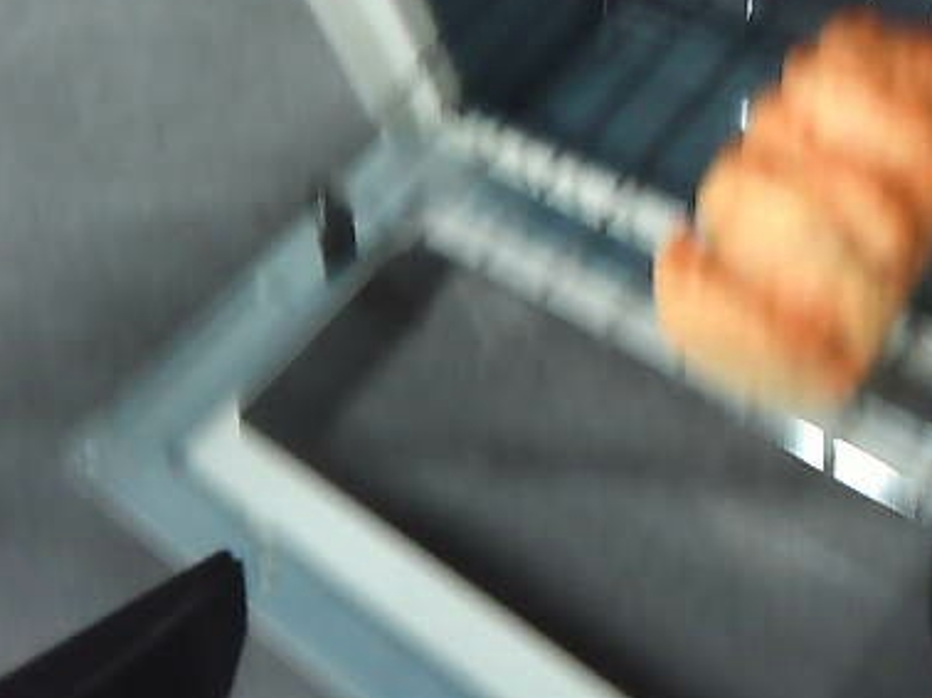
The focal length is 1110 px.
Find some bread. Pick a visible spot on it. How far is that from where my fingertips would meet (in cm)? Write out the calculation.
Where the fingertips would meet: at (595, 584), depth ~ 12.3 cm
Bread: at (827, 210), depth ~ 26.3 cm
Ahead = object depth - fingertip depth = 26.3 - 12.3 = 14.0 cm
Right of the fingertips ~ 5.6 cm
Down from the fingertips ~ -5.5 cm
Distance = sqrt(ahead**2 + right**2 + down**2) = sqrt(14.0**2 + 5.6**2 + (-5.5)**2) = 16.1 cm
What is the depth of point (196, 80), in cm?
49.0
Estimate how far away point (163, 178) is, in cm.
46.2
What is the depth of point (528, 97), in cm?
41.8
